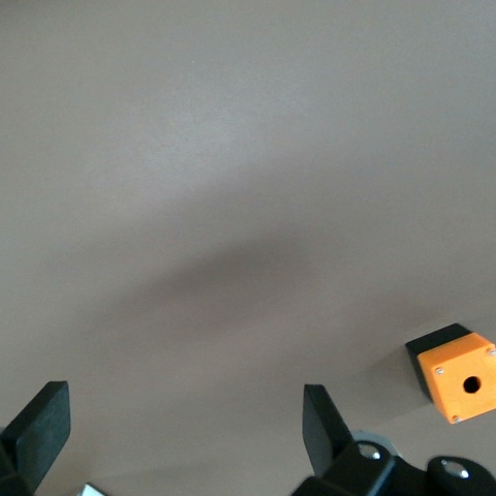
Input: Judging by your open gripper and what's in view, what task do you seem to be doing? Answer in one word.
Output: Grasping
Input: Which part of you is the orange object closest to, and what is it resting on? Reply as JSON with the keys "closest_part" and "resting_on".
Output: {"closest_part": "right gripper finger", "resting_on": "plain grey surface"}
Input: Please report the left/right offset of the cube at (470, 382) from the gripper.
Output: Roughly 30.5 cm to the right.
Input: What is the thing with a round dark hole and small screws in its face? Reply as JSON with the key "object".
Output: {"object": "orange and black block"}
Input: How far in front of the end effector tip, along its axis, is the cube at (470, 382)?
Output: Roughly 27.5 cm.
